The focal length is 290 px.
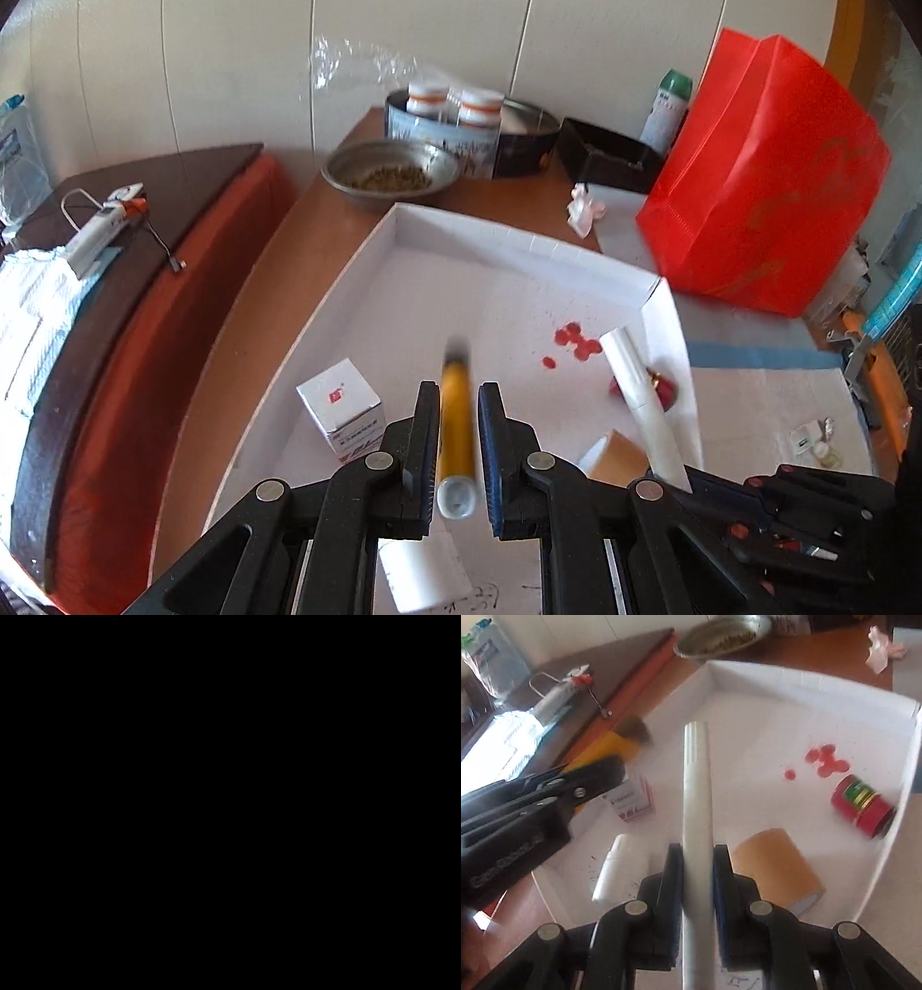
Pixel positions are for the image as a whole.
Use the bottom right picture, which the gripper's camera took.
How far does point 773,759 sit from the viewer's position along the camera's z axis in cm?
25.3

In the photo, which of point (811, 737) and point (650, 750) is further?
point (650, 750)

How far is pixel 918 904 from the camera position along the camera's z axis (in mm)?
140

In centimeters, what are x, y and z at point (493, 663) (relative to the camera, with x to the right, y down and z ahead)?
(-103.4, -68.1, 110.3)

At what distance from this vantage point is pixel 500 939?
248 mm

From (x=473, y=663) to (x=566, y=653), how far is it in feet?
1.87

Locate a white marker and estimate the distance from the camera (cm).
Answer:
[696, 815], 12.3 cm

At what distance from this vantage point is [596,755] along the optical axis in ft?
0.50

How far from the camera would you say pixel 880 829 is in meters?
0.17

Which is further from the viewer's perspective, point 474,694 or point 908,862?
point 474,694

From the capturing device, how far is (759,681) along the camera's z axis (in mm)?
292

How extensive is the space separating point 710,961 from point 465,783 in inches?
37.20

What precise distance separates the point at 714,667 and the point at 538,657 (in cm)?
134.7

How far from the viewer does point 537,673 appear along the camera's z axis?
108.0cm

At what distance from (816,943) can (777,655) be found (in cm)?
38.2

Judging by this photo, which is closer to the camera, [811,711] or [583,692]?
[811,711]

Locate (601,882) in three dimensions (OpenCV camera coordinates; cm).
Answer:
(-6.6, 6.0, 19.9)

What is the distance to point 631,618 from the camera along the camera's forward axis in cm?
79.4
